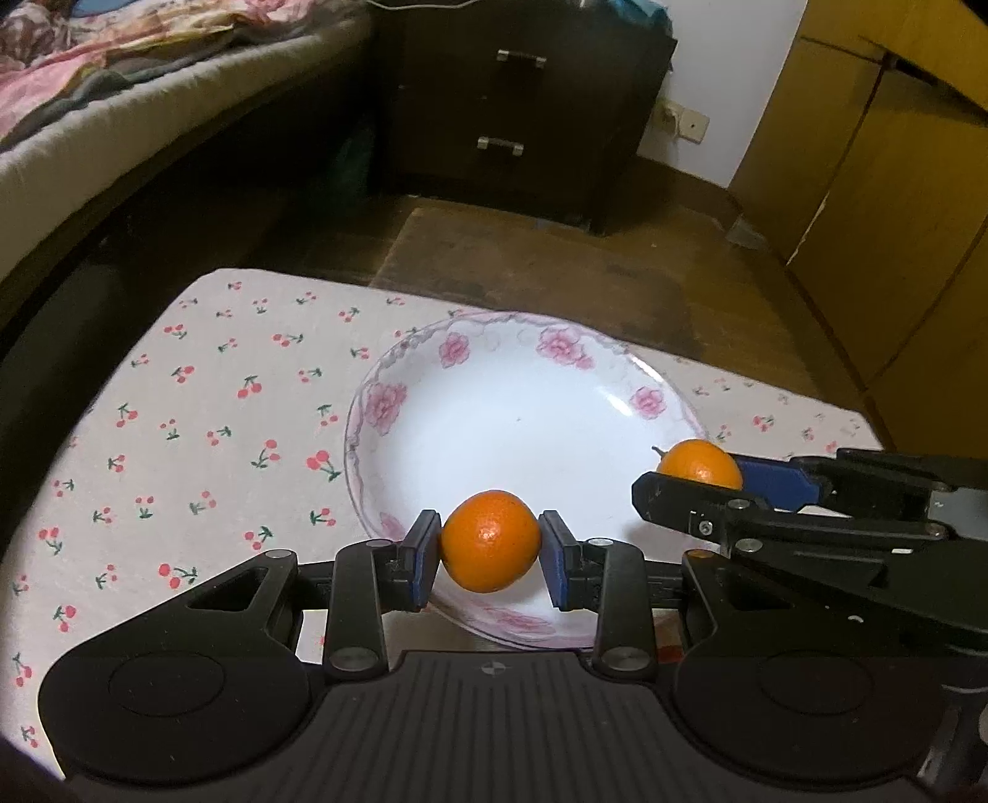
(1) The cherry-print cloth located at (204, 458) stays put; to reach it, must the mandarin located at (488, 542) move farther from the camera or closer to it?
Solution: Farther
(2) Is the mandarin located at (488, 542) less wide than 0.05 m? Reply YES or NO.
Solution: YES
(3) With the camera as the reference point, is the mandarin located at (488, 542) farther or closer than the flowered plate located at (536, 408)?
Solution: Closer
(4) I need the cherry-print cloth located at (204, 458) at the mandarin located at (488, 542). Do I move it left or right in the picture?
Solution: Right
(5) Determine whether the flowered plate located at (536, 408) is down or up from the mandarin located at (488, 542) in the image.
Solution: Up
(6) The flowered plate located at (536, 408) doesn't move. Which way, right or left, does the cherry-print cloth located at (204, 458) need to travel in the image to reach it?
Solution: Right
